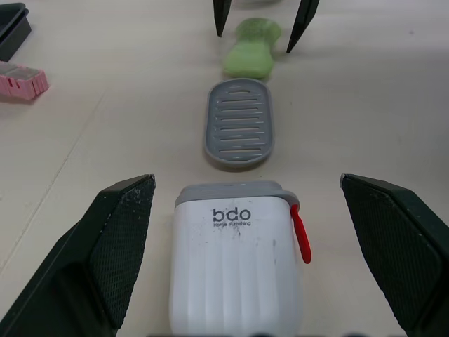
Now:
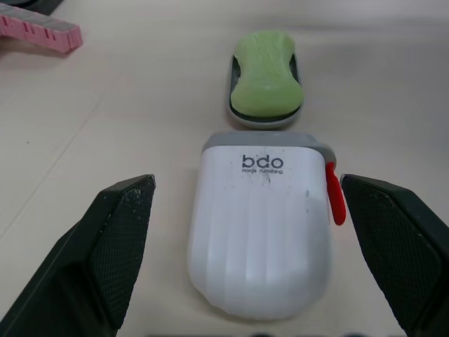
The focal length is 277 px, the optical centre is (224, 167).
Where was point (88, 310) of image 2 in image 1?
on the gripper
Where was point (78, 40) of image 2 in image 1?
[43, 85]
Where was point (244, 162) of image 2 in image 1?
[215, 216]
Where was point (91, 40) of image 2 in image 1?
[57, 83]
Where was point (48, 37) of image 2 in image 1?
[11, 86]
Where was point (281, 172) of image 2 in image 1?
[249, 223]
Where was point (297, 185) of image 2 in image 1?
[264, 236]
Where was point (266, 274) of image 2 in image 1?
[243, 326]
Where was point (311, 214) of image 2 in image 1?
[279, 263]
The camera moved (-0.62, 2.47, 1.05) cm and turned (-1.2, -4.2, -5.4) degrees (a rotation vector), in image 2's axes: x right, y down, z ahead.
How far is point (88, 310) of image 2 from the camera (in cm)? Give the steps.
Same point in image 1: it moves with the camera, so can't triangulate
Depth by eye ≈ 6.0 cm
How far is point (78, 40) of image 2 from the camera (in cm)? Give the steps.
Same point in image 1: (43, 85)
Lens distortion: small
Corrected for the turn = (43, 85) rotated by (1.2, 4.2, 5.4) degrees = (78, 67)
Disparity in y = 67 - 40 = 27 px
Pixels from centre = 67 - 167 = -100 px
Depth = (focal length · move down - pixels from centre · move ahead) / disparity = (277 · 2.47 - (-100) · 1.05) / 27 = (684.19 - (-105)) / 27 = 789.19 / 27 = 29.2 cm
